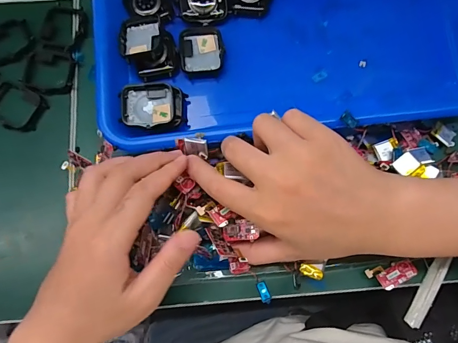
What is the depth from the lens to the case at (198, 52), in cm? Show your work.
Edges: (201, 27), (201, 77)
Real size parallel to the image plane ≈ 4.5 cm
Apparent size = 77 - 27 = 50 px
Focal length ≈ 350 px
Depth = focal length * real size / apparent size = 350 * 4.5 / 50 = 31.5 cm
